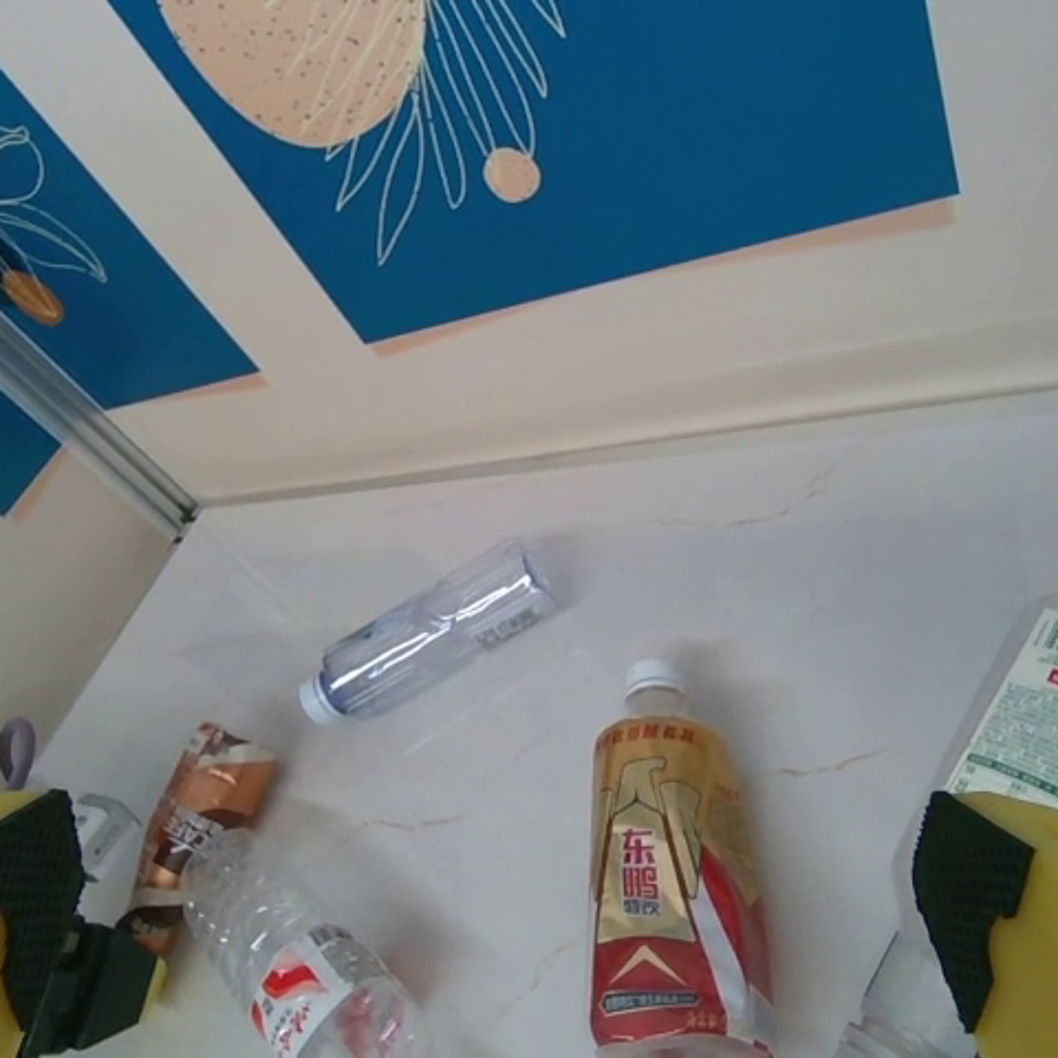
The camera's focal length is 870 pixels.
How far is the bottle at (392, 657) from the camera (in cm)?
57.8
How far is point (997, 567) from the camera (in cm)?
43.5
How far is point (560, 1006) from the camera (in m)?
0.404
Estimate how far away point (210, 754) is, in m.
0.552
